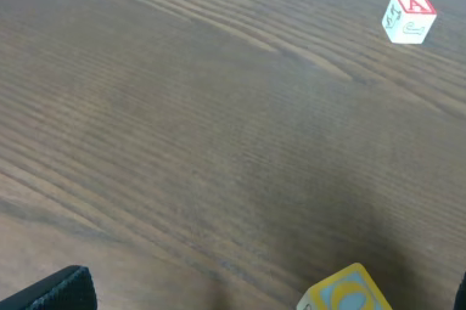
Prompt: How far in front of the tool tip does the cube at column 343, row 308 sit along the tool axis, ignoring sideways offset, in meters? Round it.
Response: About 0.05 m, forward only.

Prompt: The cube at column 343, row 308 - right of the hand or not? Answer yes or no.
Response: yes

